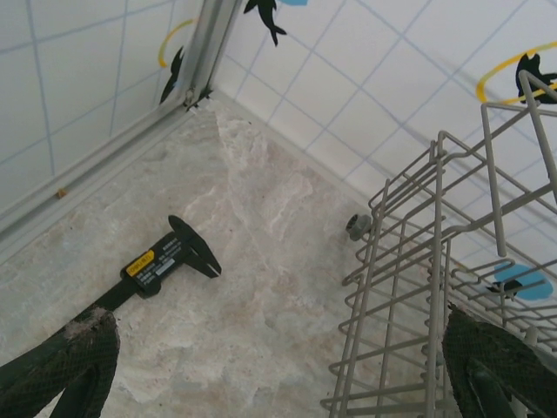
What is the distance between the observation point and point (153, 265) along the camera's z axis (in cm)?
29.8

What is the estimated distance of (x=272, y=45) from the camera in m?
0.438

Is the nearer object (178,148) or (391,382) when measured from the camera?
(391,382)

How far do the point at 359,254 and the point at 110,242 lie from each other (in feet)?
0.943

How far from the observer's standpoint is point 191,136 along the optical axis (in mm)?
421

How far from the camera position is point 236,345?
0.310m

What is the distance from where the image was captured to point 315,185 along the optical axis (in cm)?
46.9

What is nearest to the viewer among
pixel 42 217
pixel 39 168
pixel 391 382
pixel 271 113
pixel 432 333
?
pixel 432 333

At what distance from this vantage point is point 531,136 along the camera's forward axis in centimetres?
38.2

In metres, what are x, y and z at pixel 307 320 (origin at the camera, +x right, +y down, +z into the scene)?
(0.031, 0.114, 0.353)

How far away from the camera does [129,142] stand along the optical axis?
396 millimetres

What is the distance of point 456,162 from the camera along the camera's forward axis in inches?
17.11

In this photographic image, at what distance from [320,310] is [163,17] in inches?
13.81

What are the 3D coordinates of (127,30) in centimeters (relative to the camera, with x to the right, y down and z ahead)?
(-14.1, -16.9, 31.7)

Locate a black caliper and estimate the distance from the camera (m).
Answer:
[166,262], 0.305 m

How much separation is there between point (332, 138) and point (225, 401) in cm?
35.6

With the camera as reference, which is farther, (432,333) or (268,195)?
(268,195)

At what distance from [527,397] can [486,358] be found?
12mm
